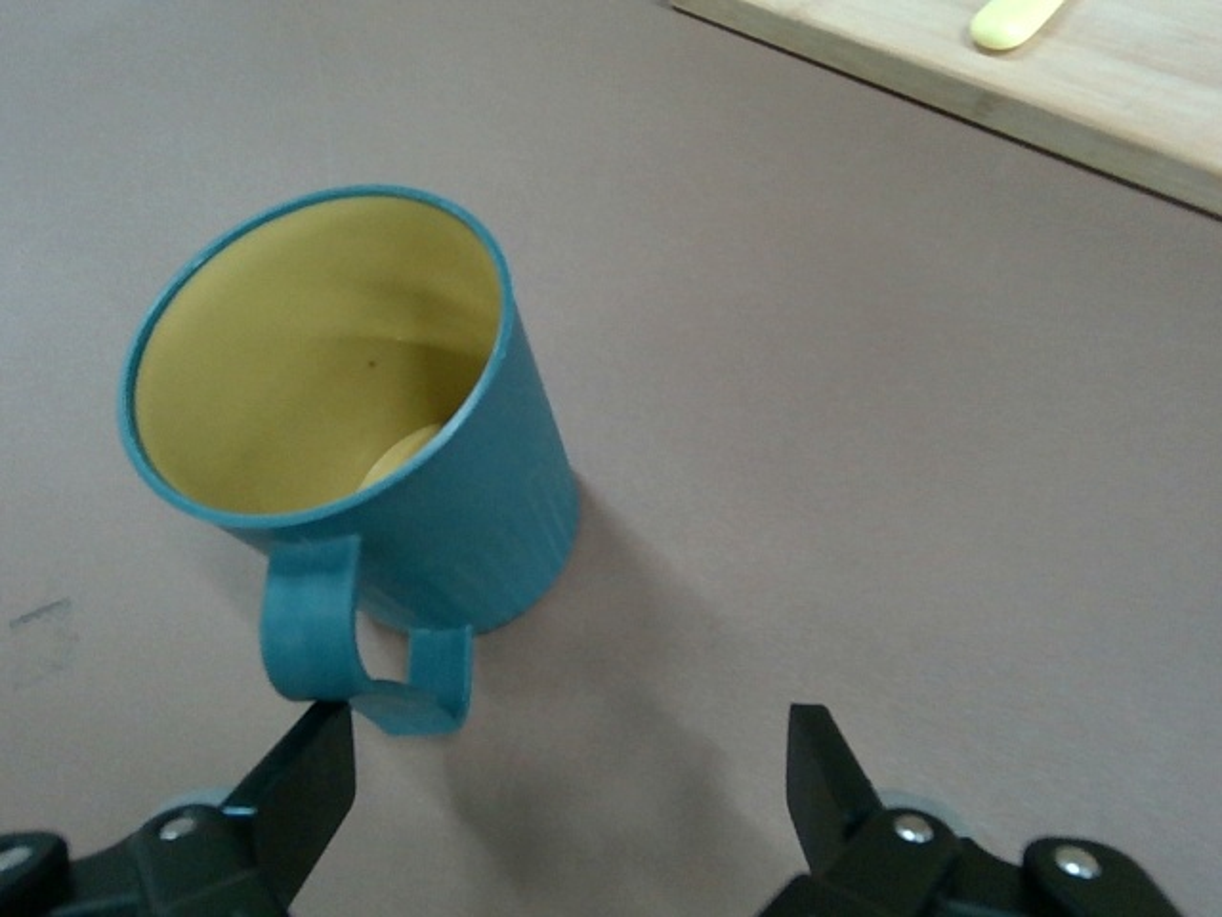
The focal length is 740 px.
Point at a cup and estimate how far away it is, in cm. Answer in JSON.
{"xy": [333, 400], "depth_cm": 19.8}
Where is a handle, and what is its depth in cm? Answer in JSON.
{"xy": [308, 629], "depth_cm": 12.8}
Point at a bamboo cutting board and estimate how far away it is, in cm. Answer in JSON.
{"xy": [1114, 86], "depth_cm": 26.3}
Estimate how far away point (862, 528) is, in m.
0.215
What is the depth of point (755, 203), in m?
0.278
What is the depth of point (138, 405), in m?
0.145
